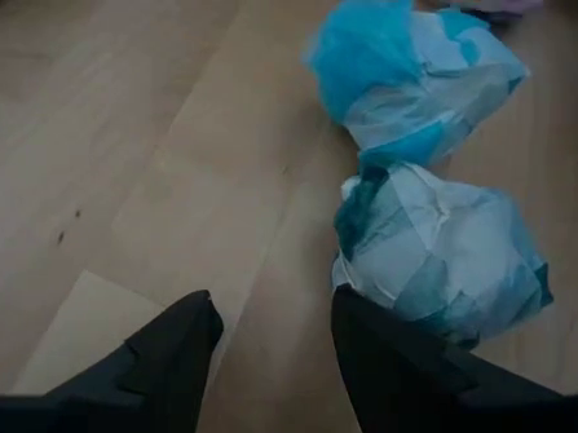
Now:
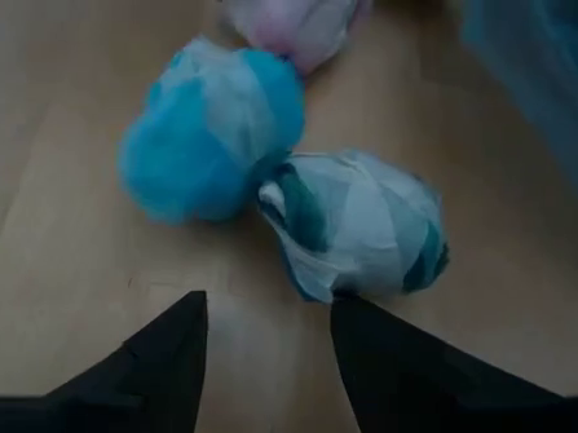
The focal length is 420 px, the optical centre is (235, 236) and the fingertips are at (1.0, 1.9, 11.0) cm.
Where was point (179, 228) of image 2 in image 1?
[333, 129]
